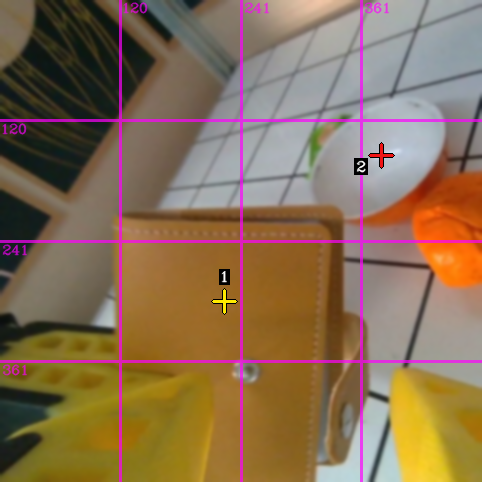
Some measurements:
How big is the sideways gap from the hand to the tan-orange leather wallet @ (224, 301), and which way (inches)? 0.9 inches left.
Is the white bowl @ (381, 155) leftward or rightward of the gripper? Right.
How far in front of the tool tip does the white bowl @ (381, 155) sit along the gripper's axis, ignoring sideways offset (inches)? 11.0 inches.
